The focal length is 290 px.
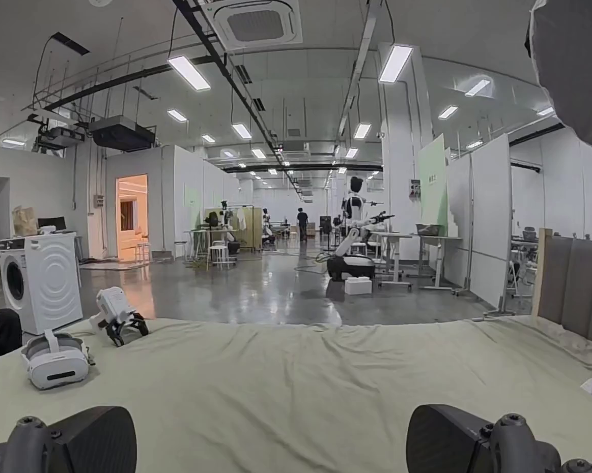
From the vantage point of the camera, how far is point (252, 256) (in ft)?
22.387

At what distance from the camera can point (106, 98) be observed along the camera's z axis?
226.99 inches

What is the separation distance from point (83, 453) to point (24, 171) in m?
7.966

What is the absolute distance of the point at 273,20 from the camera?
9.126 feet

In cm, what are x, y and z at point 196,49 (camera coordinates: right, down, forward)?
(-172.6, -352.5, 444.1)

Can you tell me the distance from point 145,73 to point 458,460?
574.3cm

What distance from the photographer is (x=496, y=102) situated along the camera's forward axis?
621.9 centimetres

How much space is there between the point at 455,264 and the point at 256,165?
18.157ft

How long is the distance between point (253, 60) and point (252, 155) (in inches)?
100.10

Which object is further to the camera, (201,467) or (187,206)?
(187,206)

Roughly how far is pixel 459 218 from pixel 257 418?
3.883 metres

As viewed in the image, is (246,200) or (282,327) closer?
(282,327)

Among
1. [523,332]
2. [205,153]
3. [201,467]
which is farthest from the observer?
[205,153]

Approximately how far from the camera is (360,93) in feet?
21.467

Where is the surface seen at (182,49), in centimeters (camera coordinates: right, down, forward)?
(-199.6, -356.9, 443.2)

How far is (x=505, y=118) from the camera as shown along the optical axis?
650.8 cm

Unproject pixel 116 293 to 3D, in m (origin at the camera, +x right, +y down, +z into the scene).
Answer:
(-0.619, 0.185, 0.856)

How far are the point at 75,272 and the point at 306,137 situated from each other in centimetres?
698.2

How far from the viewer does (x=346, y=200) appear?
413.6 centimetres

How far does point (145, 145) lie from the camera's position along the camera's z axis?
21.635 ft

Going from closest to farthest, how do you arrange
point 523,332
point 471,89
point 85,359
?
point 85,359, point 523,332, point 471,89

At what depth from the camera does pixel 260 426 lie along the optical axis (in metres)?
0.437
